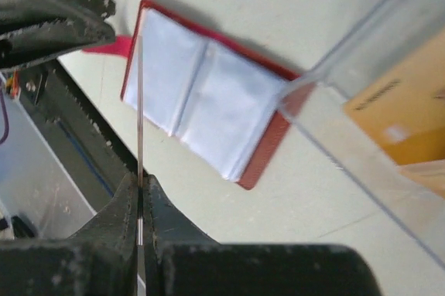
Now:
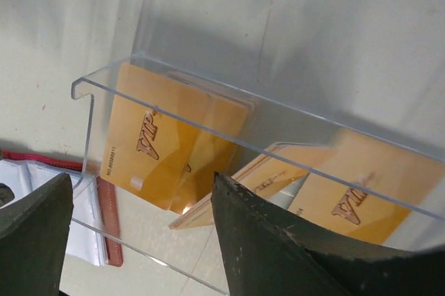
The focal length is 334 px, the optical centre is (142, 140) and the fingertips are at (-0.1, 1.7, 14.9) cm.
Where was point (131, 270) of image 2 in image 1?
[258, 199]
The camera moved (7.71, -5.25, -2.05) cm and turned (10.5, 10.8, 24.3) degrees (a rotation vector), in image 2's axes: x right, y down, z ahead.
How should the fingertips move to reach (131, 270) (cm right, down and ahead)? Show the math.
Match in image 1: (258, 199)
Lens distortion: small
With the camera's turn undone = (258, 199) rotated by (-10.5, -10.8, -24.3) degrees = (222, 218)
Disparity in x = 222 - 131 = 91 px
Pixels from centre = 222 - 142 = 80 px
Depth = (focal length * move right - pixels from centre * move ahead) / disparity = (334 * 7.71 - 80 * (-2.05)) / 91 = (2575.14 - (-164)) / 91 = 2739.14 / 91 = 30.1 cm
Right of the camera = (x - centre x) * depth / focal length = (131 - 142) * 30.1 / 334 = -1.0 cm
Down from the camera = (y - centre y) * depth / focal length = (270 - 140) * 30.1 / 334 = 11.7 cm
From the fingertips = (right, down, depth) - fingertips = (-1.0, 11.7, 30.1) - (-0.1, 1.7, 14.9) = (-0.9, 10.0, 15.2) cm
Is that point where the fingertips would close? no
